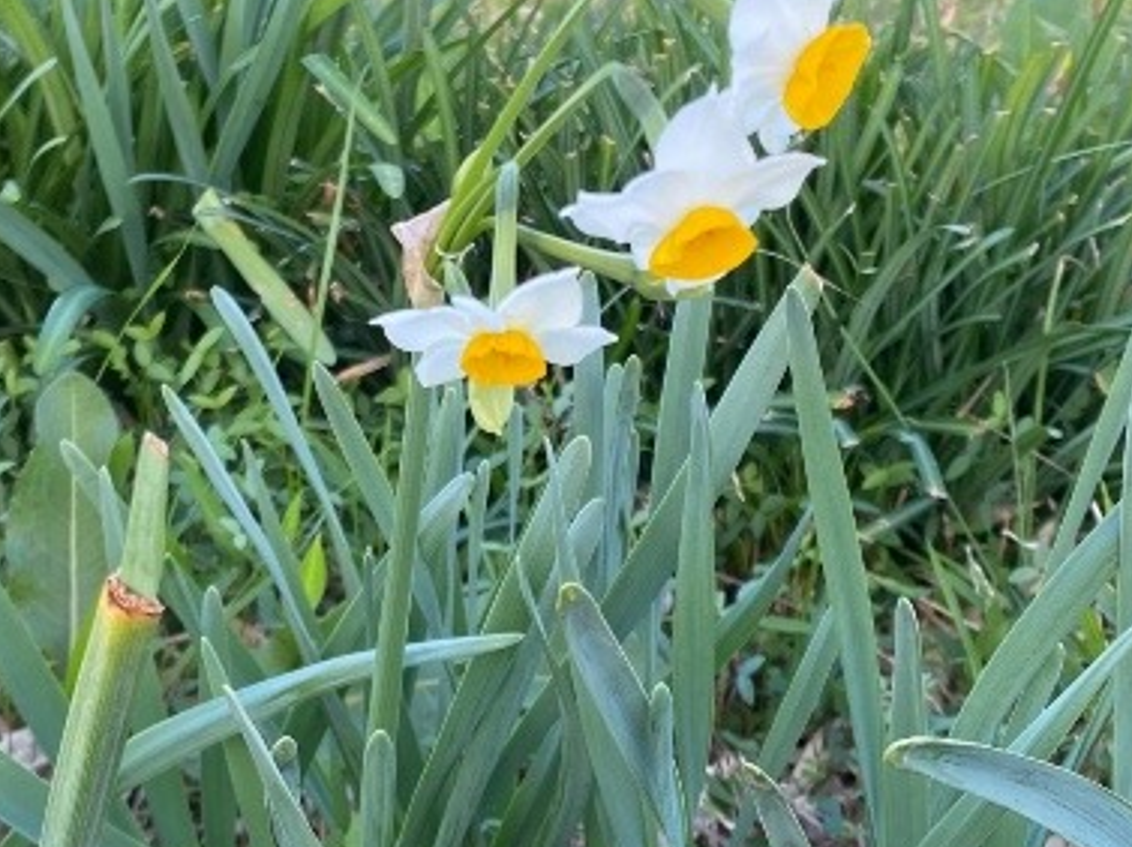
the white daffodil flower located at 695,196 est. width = 3.3 centimetres
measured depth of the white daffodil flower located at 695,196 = 44.7 centimetres
